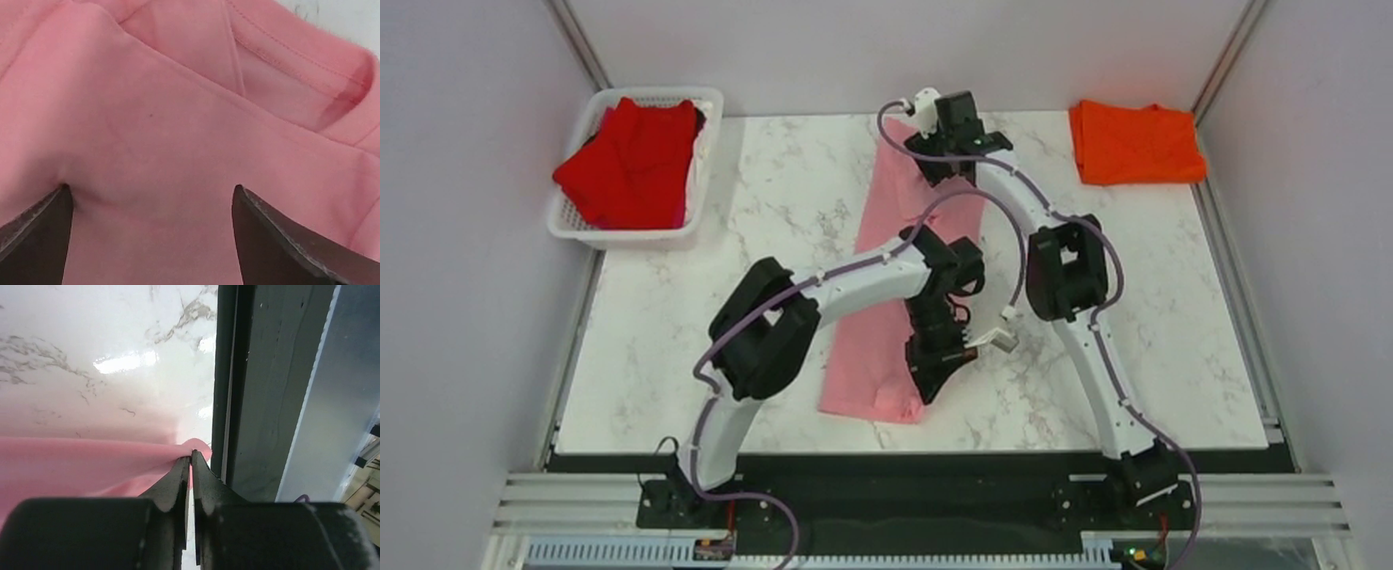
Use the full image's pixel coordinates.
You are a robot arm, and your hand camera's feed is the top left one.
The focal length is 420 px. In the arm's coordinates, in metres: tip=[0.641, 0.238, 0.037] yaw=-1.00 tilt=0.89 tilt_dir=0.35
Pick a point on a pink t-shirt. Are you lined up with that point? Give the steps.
Pink t-shirt: at (137, 98)
Where the gripper would land if it went straight down: (149, 199)
Gap right in the image ~ -0.005 m
Gap up in the image ~ 0.035 m
Image right, in the arm's axes = (cos(yaw), sin(yaw)) = (cos(-1.00), sin(-1.00)) = (0.540, -0.841)
Image up, in the arm's axes = (-sin(yaw), cos(yaw)) = (0.841, 0.540)
Move = gap right * image right + gap up * image up = -0.005 * (0.540, -0.841) + 0.035 * (0.841, 0.540) = (0.027, 0.023) m
Goal = tip + move = (0.641, 0.238) + (0.027, 0.023) = (0.668, 0.261) m
Distance to move = sqrt(0.027**2 + 0.023**2) = 0.035 m
Lined up (within 0.02 m)? 0.035 >= 0.02, so no
